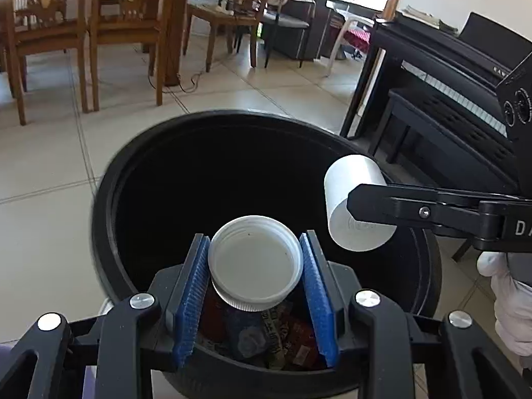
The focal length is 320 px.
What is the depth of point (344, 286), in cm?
8.7
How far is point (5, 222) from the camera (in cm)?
87.8
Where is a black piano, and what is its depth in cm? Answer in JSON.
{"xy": [439, 78], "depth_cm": 118.5}
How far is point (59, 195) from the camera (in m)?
1.053
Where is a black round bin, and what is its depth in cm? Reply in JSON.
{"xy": [201, 170], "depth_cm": 30.5}
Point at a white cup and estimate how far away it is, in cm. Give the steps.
Pixel: (255, 255)
Edge pixels: (246, 215), (265, 309)
Apparent span = sqrt((265 - 246)**2 + (309 - 215)**2) = 96 px
True span ~ 3.8 cm
Depth = focal length * true span / apparent span = 320 * 3.8 / 96 = 12.7 cm
